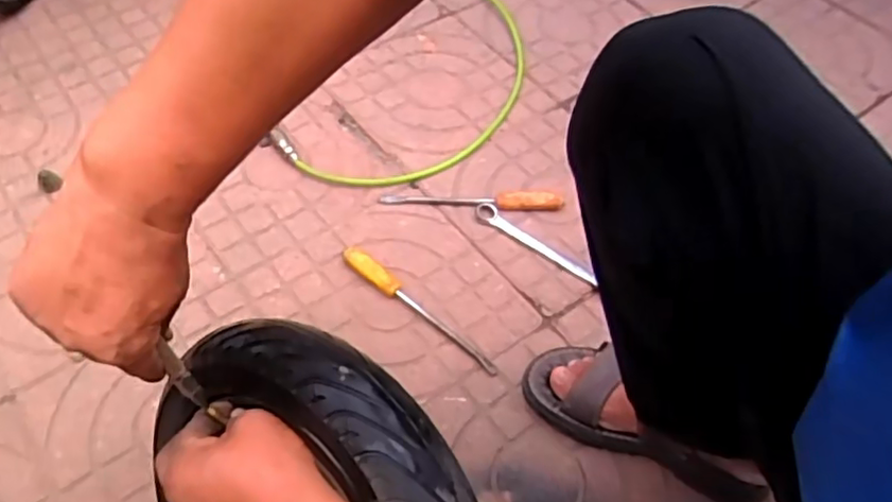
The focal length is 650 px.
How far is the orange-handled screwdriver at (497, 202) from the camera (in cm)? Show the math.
Opposite edges: (379, 200), (565, 200)
True size across the line of sight ≈ 26.5 cm
Size in pixels = 565 - 379 = 186 px
Distance = focal length · true size / size in pixels = 650 · 26.5 / 186 = 92.6 cm
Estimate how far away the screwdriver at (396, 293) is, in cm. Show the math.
Opposite edges: (344, 249), (497, 372)
True size across the line of sight ≈ 25.1 cm
Size in pixels = √((497 - 344)² + (372 - 249)²) = 196 px
Distance = focal length · true size / size in pixels = 650 · 25.1 / 196 = 83.2 cm
